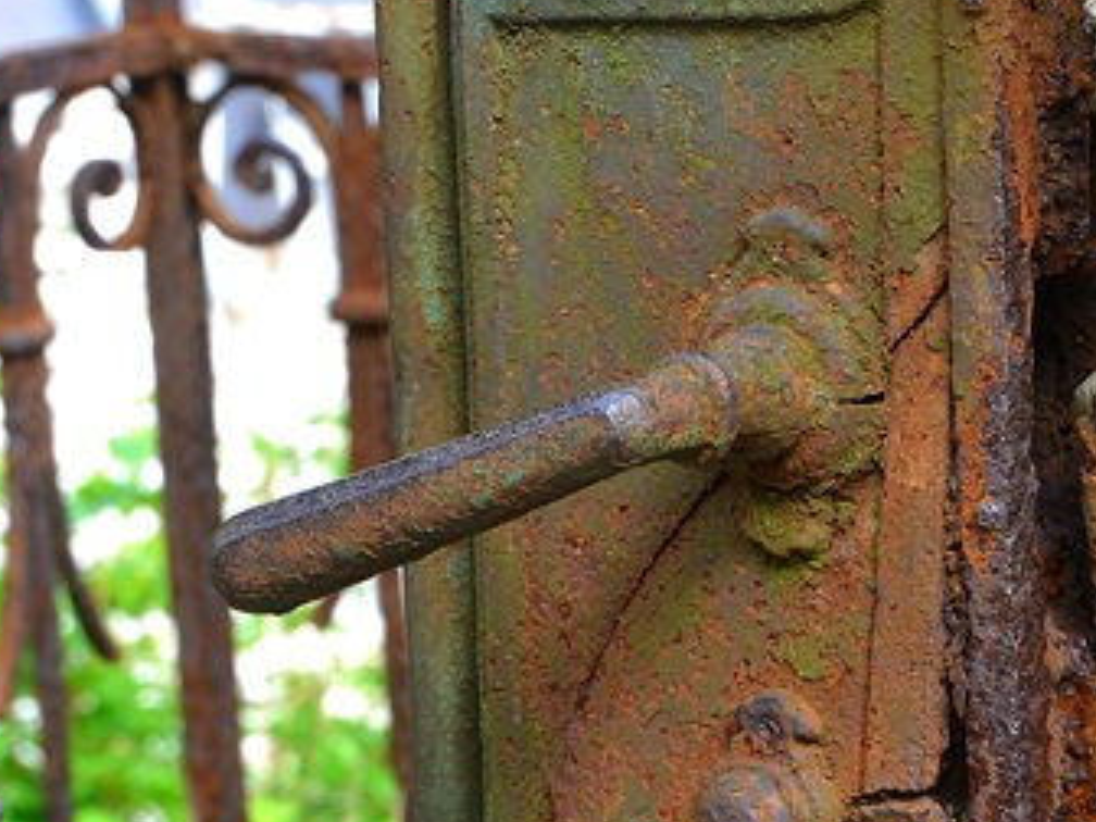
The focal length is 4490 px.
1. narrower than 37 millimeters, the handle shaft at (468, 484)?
Yes.
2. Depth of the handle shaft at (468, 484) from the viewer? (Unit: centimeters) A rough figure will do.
It's roughly 80 centimeters from the lens.
